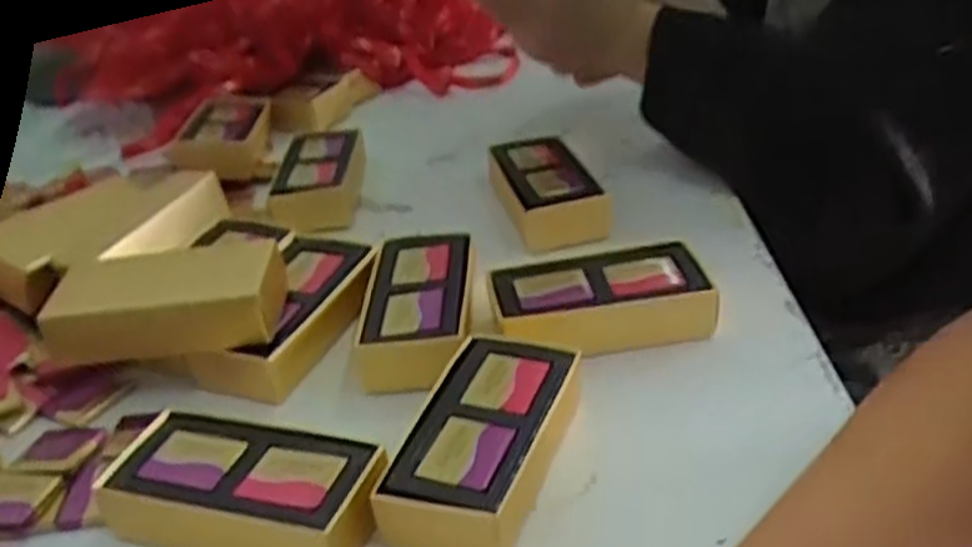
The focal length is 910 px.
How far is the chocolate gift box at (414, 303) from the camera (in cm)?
51.7
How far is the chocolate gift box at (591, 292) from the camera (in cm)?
50.1
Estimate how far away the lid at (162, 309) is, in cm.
48.0
